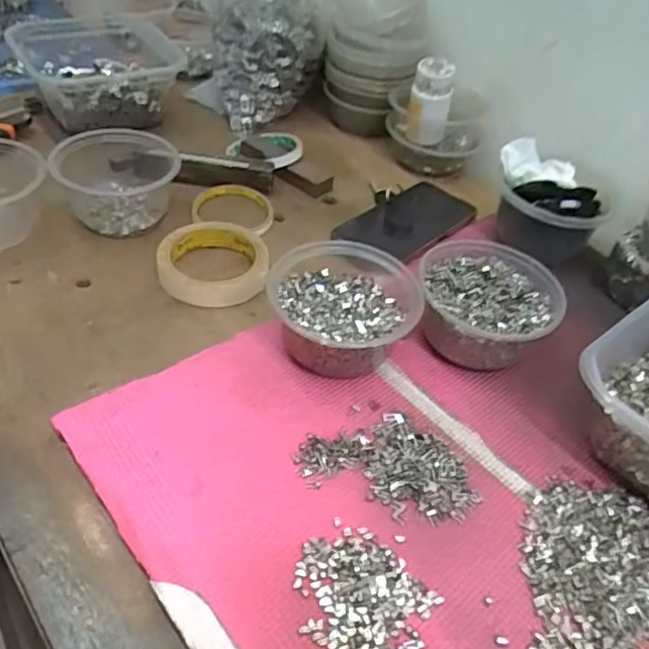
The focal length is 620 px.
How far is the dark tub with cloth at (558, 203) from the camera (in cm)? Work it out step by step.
Edge pixels: (534, 138), (534, 258)
Real size ≈ 11.8 cm
Apparent size = 258 − 138 = 120 px
Distance = focal length × real size ÷ apparent size = 620 × 11.8 ÷ 120 = 61.0 cm
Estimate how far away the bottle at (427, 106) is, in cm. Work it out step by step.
Edge pixels: (438, 57), (420, 145)
Real size ≈ 9.9 cm
Apparent size = √((438 − 420)² + (145 − 57)²) = 90 px
Distance = focal length × real size ÷ apparent size = 620 × 9.9 ÷ 90 = 68.2 cm
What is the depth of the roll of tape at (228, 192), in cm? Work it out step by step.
Edge pixels: (192, 201), (274, 217)
Real size ≈ 8.7 cm
Apparent size = √((274 − 192)² + (217 − 201)²) = 84 px
Distance = focal length × real size ÷ apparent size = 620 × 8.7 ÷ 84 = 64.2 cm
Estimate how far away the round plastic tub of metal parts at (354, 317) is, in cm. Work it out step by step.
Edge pixels: (267, 299), (424, 299)
Real size ≈ 12.4 cm
Apparent size = 424 − 267 = 157 px
Distance = focal length × real size ÷ apparent size = 620 × 12.4 ÷ 157 = 49.0 cm
